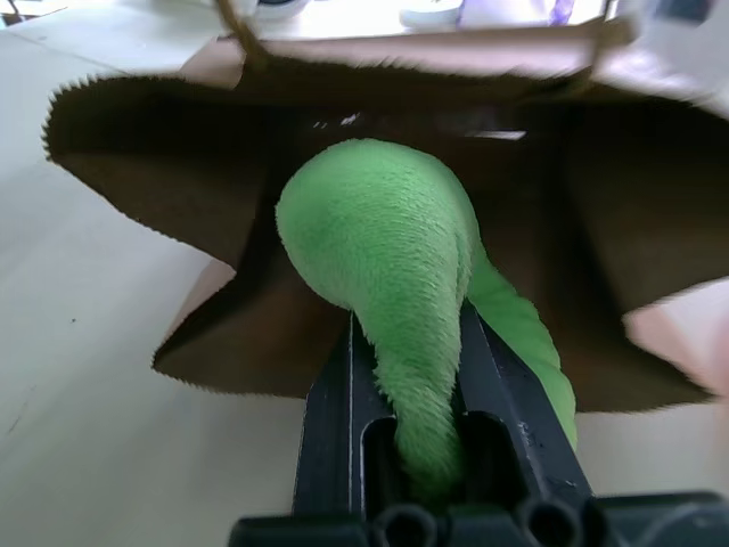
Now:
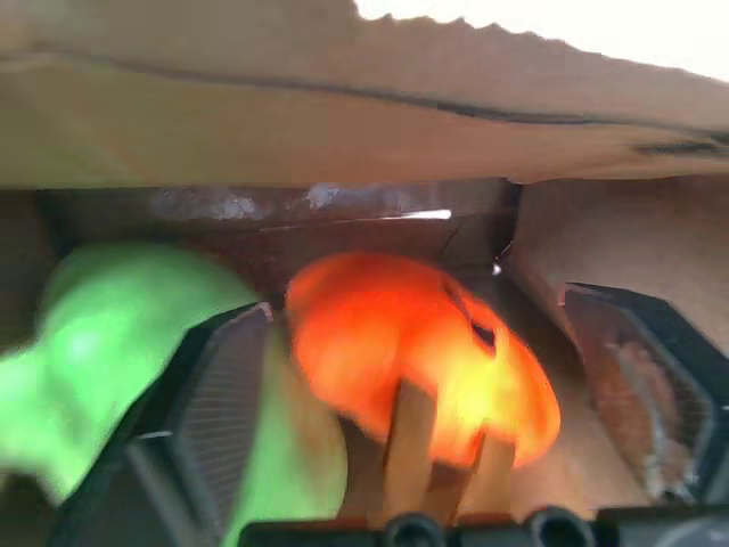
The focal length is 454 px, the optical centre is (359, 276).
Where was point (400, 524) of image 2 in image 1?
on the gripper
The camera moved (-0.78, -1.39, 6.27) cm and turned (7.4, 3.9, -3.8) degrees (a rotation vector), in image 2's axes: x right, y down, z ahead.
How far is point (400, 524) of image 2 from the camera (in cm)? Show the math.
Match in image 1: it moves with the camera, so can't triangulate
Estimated depth: about 6.4 cm
